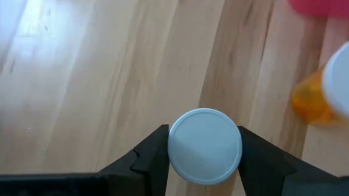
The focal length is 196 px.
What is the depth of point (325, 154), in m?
0.150
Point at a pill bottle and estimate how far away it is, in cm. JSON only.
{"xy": [204, 147], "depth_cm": 9.0}
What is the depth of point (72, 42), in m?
0.208
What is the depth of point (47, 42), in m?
0.214
